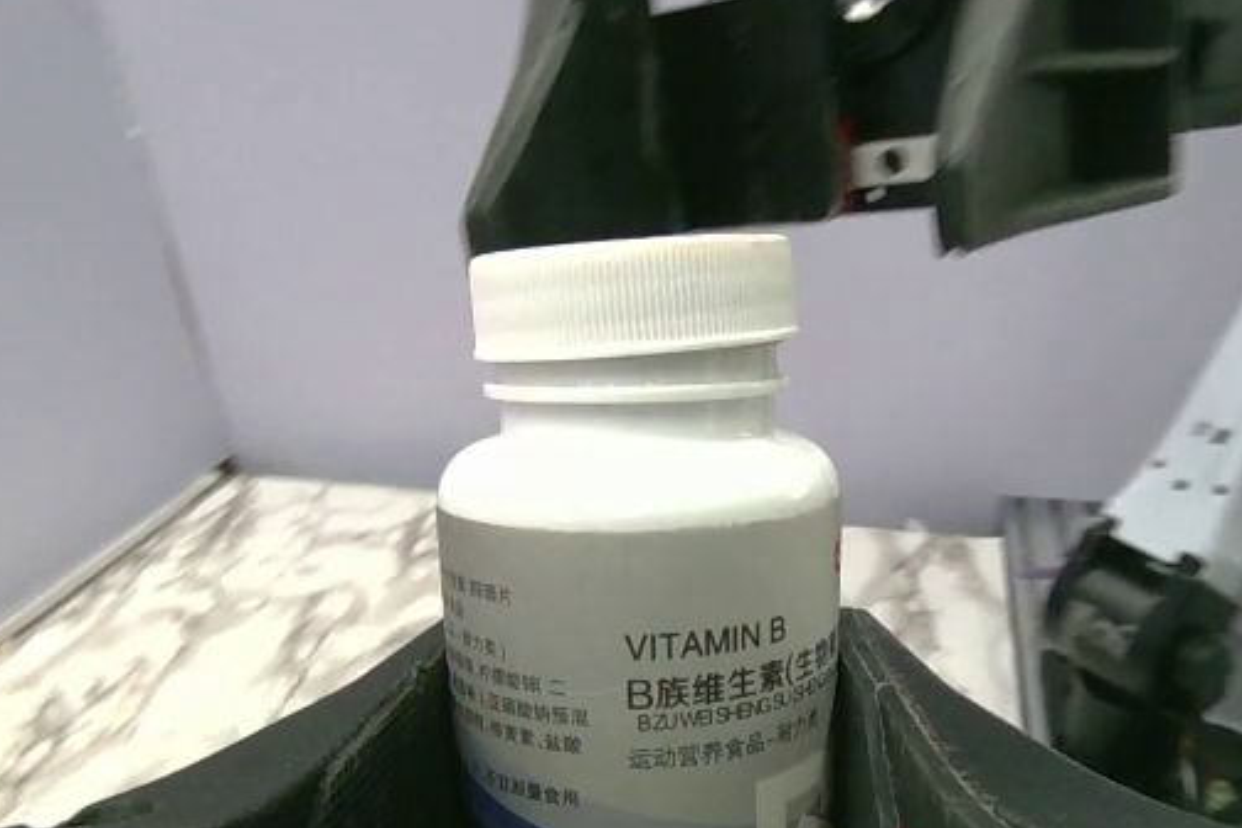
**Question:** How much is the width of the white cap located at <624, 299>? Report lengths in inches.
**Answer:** around 0.4 inches

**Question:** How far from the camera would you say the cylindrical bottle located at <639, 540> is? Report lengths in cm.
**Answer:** around 9.8 centimetres

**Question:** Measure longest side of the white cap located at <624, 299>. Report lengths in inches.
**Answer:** around 1.4 inches

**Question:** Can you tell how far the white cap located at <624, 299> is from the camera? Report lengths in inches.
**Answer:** around 3.9 inches

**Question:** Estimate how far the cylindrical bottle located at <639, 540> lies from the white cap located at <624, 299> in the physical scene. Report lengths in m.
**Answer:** around 0.025 metres

